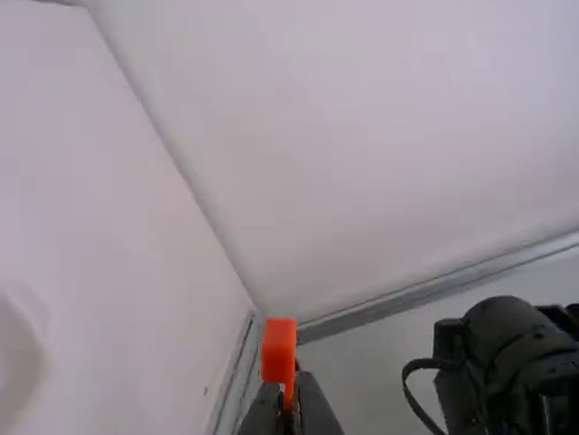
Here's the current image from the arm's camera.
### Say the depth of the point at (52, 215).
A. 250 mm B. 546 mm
B.

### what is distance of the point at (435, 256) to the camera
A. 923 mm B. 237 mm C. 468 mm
A.

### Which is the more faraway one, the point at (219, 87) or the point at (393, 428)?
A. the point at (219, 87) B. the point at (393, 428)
B.

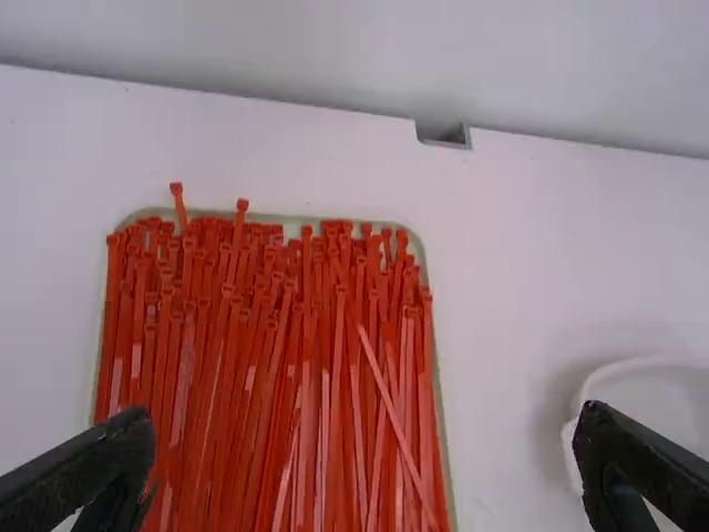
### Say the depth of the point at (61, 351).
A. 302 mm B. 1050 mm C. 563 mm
A.

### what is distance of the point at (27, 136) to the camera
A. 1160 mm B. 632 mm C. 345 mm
C.

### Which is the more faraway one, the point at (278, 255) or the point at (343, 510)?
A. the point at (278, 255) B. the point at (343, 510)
A.

